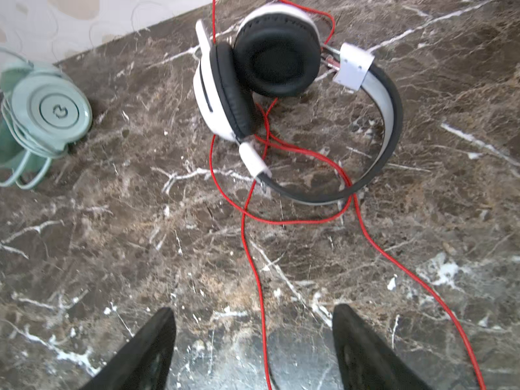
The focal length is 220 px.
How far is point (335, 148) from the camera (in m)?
0.262
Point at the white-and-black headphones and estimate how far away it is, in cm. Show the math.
Pixel: (286, 27)
Endpoints: (199, 44), (385, 163)
Size in pixels = √((385 − 199)² + (163 − 44)²) = 221 px
True size ≈ 22.3 cm
Distance from the camera = focal length × true size / size in pixels = 220 × 22.3 / 221 = 22.2 cm
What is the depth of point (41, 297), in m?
0.339
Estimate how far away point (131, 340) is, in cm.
7.3
